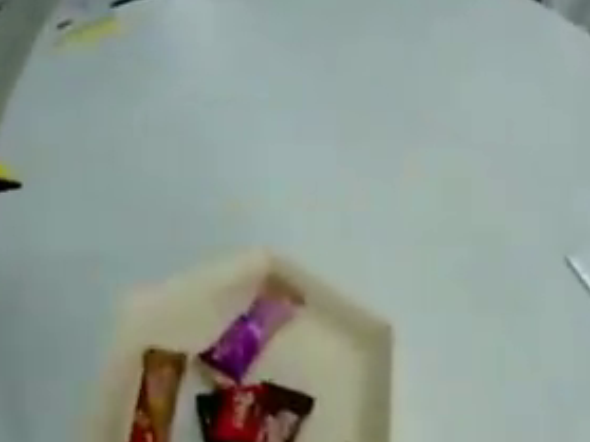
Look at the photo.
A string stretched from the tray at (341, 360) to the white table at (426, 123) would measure 33 cm.
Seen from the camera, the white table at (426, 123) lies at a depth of 52 cm.
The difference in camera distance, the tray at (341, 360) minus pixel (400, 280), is -6 cm.
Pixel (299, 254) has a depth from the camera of 38 cm.
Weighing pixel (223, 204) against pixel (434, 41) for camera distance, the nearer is pixel (223, 204).
